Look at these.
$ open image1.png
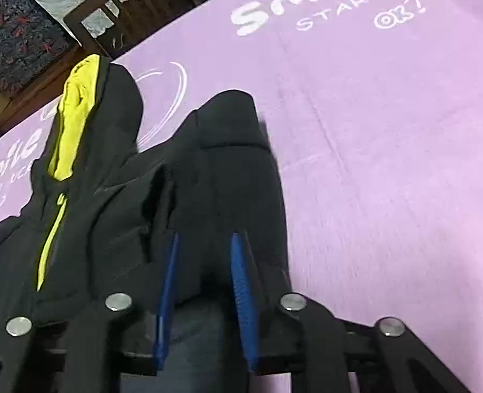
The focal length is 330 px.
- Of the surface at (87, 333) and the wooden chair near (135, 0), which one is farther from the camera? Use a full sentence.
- Depth comparison of the wooden chair near (135, 0) and the surface at (87, 333): the farther is the wooden chair near (135, 0).
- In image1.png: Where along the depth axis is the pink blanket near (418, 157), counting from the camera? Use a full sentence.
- The distance between the lens and the pink blanket near (418, 157) is 6.8 inches.
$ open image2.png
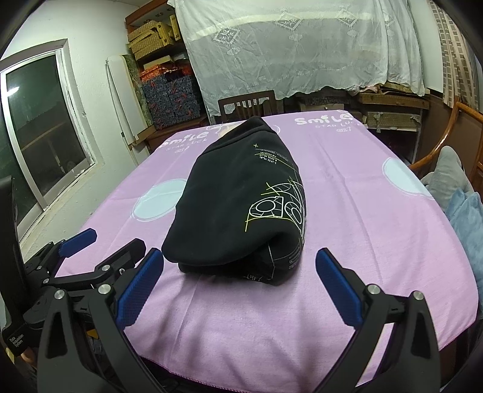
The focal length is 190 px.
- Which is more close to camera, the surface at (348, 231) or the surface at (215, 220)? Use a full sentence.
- Comparing the surface at (348, 231) and the surface at (215, 220), the smaller distance from the camera belongs to the surface at (215, 220).
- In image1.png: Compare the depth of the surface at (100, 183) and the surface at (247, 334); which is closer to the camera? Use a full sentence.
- In the depth comparison of the surface at (100, 183) and the surface at (247, 334), the closer one is the surface at (247, 334).
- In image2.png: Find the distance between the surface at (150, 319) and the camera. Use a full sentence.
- The estimated depth of the surface at (150, 319) from the camera is 7.2 inches.
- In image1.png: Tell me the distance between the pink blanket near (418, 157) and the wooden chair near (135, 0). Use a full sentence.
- The actual distance between the pink blanket near (418, 157) and the wooden chair near (135, 0) is close to 31.5 inches.
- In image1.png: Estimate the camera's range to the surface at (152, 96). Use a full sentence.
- The depth of the surface at (152, 96) is 13.8 inches.
